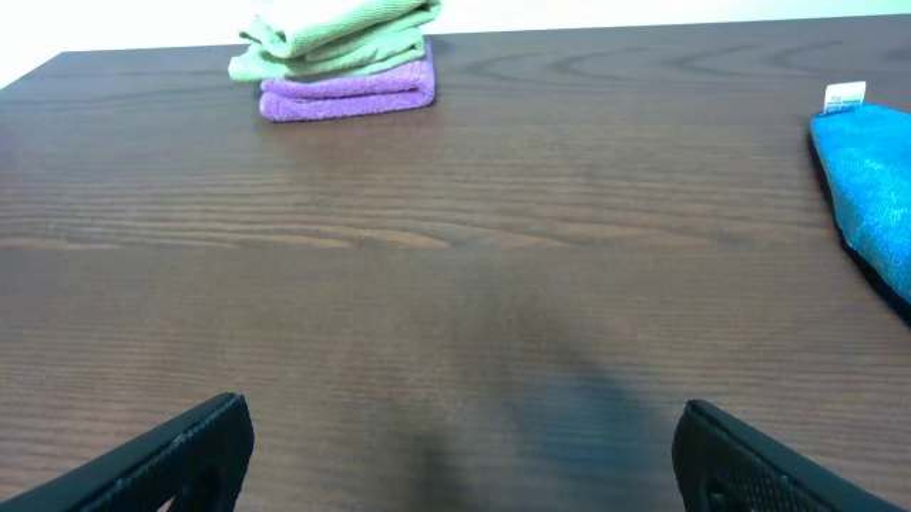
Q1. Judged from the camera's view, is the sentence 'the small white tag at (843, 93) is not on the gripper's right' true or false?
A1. false

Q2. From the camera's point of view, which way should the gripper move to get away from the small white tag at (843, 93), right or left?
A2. left

